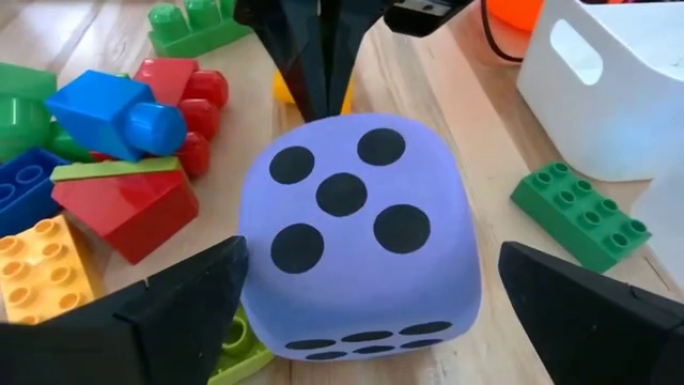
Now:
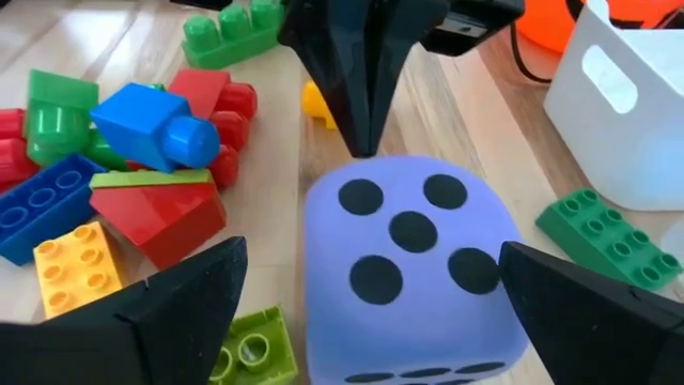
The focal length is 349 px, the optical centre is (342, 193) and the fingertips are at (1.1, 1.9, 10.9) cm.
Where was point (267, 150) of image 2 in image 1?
[240, 138]
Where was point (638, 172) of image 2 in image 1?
[606, 142]
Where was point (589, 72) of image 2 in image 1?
[557, 46]
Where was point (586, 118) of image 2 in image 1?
[556, 92]
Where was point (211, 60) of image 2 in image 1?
[179, 49]
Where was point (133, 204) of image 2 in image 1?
[97, 196]
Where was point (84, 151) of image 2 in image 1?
[46, 144]
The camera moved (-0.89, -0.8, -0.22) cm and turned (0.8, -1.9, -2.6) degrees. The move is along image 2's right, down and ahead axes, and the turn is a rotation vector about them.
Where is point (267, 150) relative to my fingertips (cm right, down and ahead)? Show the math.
Match in image 1: (240, 138)
Lens distortion: small, but the parallax is too slight for a reliable depth
Depth by eye ≈ 25.3 cm
Right of the camera = (x - centre x) * depth / focal length = (267 - 342) * 25.3 / 349 = -5.4 cm
Down from the camera = (y - centre y) * depth / focal length = (150 - 193) * 25.3 / 349 = -3.1 cm
Offset = (right, down, depth) - fingertips = (-5.4, -3.1, 25.3) - (1.1, 1.9, 10.9) = (-6.5, -5.0, 14.4) cm
If I closed now, would that point be between the fingertips? no
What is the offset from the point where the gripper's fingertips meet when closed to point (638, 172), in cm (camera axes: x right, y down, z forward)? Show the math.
Match in image 1: (606, 142)
Lens distortion: small
With the camera's turn undone = (606, 142) rotated by (-0.8, 1.9, 2.6) degrees = (626, 158)
Parallax in y = 158 - 172 = -14 px
Pixels from centre = 158 - 193 = -35 px
Depth = (focal length * move down - pixels from centre * move ahead) / parallax = (349 * (-0.8) - (-35) * (-0.22)) / (-14) = (-279.2 - 7.7) / (-14) = -286.9 / (-14) = 20.5 cm
Right of the camera ≈ 17.6 cm
Down from the camera ≈ -1.2 cm
Offset = (right, down, depth) - fingertips = (17.6, -1.2, 20.5) - (1.1, 1.9, 10.9) = (16.5, -3.1, 9.6) cm
If I closed now, would that point be between the fingertips? no
